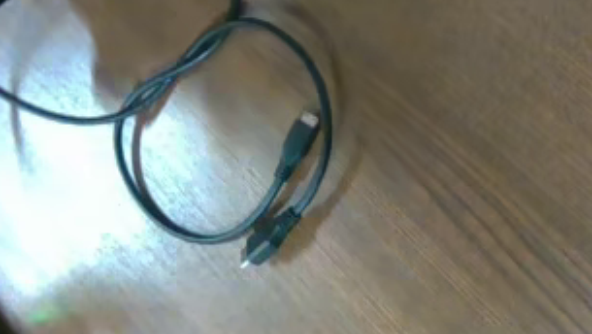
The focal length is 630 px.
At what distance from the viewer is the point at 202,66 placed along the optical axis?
17.29 inches

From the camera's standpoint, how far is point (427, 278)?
13.85 inches

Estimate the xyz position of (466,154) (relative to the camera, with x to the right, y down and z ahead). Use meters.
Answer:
(0.095, -0.007, 0.339)

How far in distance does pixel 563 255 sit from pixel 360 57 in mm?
164

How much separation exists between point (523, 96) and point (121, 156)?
288 millimetres

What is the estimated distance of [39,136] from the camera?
0.523m

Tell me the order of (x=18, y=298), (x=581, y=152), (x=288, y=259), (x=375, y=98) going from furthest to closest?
(x=18, y=298)
(x=288, y=259)
(x=375, y=98)
(x=581, y=152)

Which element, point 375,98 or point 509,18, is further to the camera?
point 375,98

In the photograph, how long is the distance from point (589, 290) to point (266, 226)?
19.7cm

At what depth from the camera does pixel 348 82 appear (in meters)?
0.379

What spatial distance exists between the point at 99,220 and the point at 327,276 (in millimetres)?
190

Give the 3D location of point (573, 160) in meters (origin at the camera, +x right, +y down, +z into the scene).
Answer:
(0.143, -0.003, 0.307)

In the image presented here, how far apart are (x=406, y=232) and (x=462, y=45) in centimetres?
11.0

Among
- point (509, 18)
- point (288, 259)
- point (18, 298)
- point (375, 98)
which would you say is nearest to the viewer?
point (509, 18)

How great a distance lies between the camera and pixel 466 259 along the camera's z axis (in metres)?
0.339

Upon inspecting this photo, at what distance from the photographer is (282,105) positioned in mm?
405

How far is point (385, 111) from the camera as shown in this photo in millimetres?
366

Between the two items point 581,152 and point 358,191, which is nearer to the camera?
point 581,152

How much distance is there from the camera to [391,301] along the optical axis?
1.195 ft

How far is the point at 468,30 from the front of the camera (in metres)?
0.338

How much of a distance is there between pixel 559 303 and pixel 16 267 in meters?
0.416

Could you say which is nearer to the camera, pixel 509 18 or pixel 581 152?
pixel 581 152

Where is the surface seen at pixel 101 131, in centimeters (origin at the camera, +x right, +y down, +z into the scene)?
(-13.6, -2.6, 48.9)
